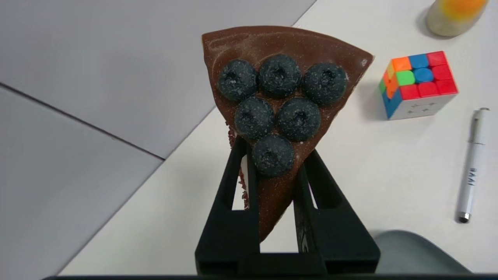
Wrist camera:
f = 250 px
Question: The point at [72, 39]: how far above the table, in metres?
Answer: 0.213m

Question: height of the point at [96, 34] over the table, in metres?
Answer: 0.204m

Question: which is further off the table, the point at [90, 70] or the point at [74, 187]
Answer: The point at [90, 70]

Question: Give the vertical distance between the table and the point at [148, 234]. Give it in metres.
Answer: 0.000m

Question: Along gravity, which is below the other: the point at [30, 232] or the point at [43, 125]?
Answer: The point at [30, 232]

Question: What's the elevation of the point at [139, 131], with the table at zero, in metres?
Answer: 0.086m

